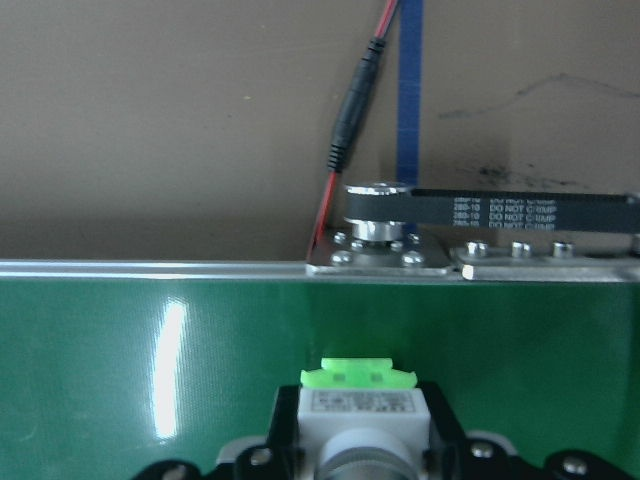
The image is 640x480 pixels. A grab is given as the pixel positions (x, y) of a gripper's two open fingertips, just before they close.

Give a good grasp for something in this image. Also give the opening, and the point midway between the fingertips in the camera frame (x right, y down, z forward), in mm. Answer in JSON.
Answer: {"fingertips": [[323, 101], [382, 115]], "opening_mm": 28, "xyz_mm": [13, -59, 209]}

